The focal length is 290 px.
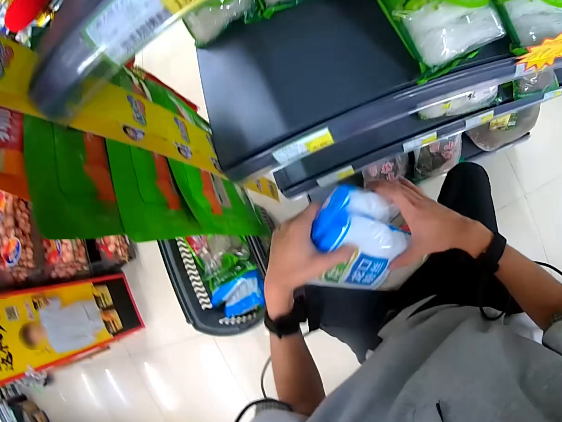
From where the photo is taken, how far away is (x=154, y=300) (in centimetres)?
147.4

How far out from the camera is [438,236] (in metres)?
0.36

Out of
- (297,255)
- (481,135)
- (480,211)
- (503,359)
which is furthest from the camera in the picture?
(481,135)

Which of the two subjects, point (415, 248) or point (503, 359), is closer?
point (503, 359)

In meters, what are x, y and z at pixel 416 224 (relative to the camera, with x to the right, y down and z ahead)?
(0.194, 0.020, 0.380)

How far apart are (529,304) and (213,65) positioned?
63.4cm

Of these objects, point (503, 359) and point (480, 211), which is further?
point (480, 211)

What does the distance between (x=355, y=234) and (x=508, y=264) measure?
0.758 ft

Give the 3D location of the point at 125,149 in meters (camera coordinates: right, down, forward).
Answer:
(-0.142, -0.053, 0.224)

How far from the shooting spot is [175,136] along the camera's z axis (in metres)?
0.32

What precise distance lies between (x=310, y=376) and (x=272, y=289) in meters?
0.17

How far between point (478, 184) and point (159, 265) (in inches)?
59.94

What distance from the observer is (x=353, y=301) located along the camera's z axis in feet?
1.88

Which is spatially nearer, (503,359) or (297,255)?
(503,359)

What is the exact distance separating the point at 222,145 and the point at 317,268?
0.22 m

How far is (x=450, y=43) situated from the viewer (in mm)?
269

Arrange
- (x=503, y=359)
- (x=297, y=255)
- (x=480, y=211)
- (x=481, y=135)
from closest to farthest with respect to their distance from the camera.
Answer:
(x=503, y=359)
(x=297, y=255)
(x=480, y=211)
(x=481, y=135)

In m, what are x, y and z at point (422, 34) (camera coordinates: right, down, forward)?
(0.164, -0.227, 0.276)

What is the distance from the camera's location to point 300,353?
39.7cm

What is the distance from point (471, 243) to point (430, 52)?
0.27m

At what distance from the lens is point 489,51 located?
0.28 metres

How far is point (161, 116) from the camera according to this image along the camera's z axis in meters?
0.30

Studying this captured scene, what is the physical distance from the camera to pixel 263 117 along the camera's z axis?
396 mm
